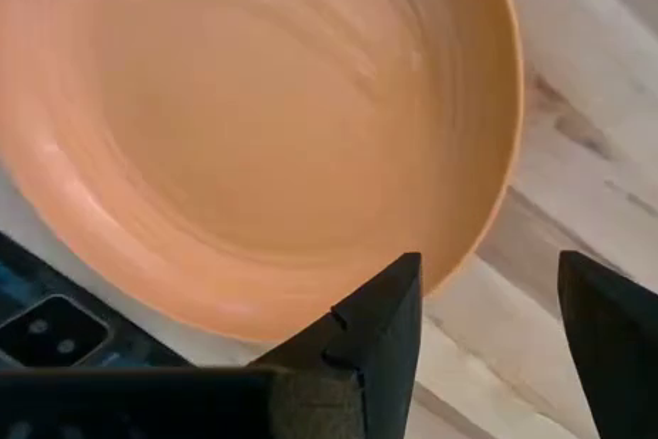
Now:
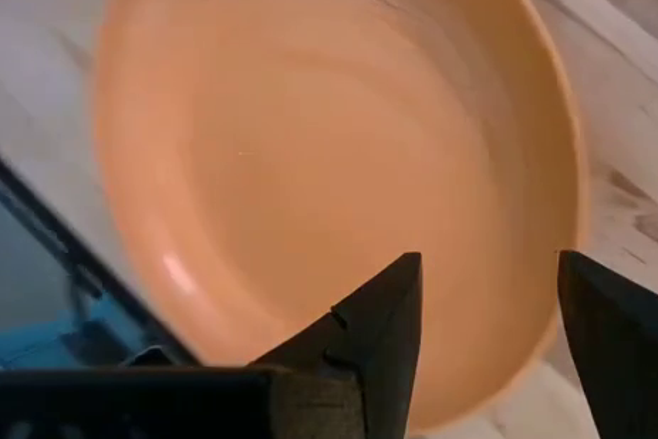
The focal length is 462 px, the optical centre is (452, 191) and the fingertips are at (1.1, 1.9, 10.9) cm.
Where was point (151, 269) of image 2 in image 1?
[49, 198]
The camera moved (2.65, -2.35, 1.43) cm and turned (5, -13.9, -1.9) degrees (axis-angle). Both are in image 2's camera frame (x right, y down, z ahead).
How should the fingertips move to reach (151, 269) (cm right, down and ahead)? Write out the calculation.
Match in image 1: (49, 198)
Lens distortion: small
Without the rotation = (49, 198) rotated by (-5, 13.9, 1.9) degrees = (213, 225)
Disparity in x = 213 - 151 = 62 px
Pixels from centre = 213 - 452 = -239 px
Depth = (focal length * move right - pixels from centre * move ahead) / disparity = (462 * 2.65 - (-239) * 1.43) / 62 = (1224.3 - (-341.77)) / 62 = 1566.07 / 62 = 25.3 cm
Right of the camera ~ -16.7 cm
Down from the camera ~ 4.3 cm
From the fingertips = (right, down, depth) - fingertips = (-16.7, 4.3, 25.3) - (1.1, 1.9, 10.9) = (-17.8, 2.4, 14.4) cm
Between the fingers? no
